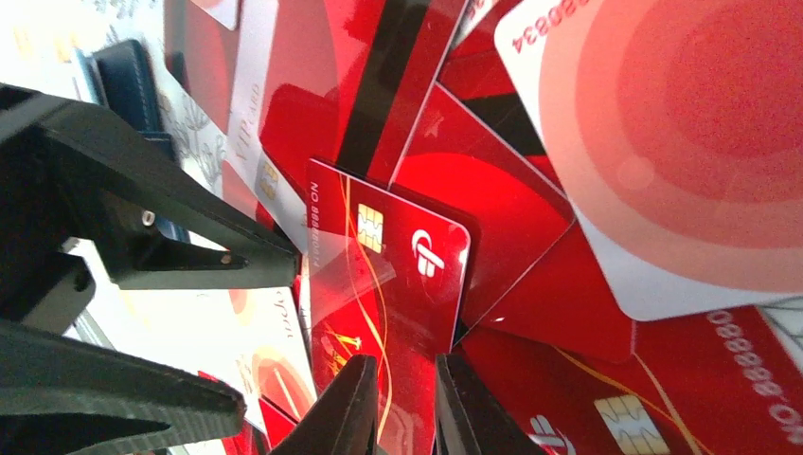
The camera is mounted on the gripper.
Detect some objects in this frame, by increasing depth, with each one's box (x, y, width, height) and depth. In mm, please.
white and red card: [494, 0, 309, 320]; 57 mm
red chip card: [462, 307, 341, 148]; 61 mm
red chip card: [308, 160, 163, 295]; 103 mm
white and red card: [229, 287, 87, 135]; 168 mm

